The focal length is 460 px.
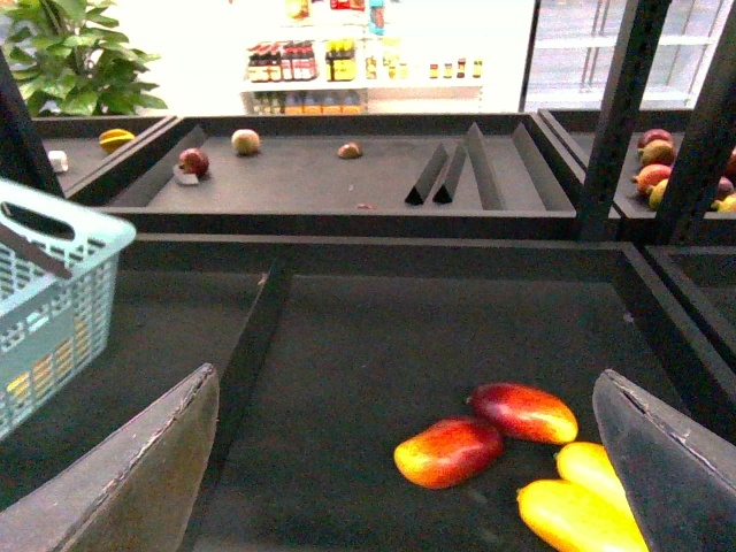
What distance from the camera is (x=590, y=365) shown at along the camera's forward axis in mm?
655

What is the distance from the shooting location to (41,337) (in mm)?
502

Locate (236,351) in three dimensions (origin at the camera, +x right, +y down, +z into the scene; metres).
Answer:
(-0.180, 0.095, 0.625)

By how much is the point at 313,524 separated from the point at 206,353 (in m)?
0.317

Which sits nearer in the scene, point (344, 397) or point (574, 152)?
point (344, 397)

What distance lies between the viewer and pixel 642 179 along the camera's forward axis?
106.7 cm

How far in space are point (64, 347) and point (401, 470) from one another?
0.429 metres

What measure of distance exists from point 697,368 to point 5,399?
0.818 m

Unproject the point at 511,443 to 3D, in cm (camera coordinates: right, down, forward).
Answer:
(17.0, 19.2, 54.1)

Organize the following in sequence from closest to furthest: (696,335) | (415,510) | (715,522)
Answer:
(715,522) → (415,510) → (696,335)

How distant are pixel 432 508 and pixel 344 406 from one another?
17.4 centimetres

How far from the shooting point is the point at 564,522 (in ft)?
1.404

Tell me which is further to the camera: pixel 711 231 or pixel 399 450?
pixel 711 231

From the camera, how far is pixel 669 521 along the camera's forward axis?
0.079m

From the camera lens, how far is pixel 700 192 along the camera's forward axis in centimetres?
75.8

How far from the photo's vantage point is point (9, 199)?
0.606m

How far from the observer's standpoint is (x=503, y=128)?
1.460m
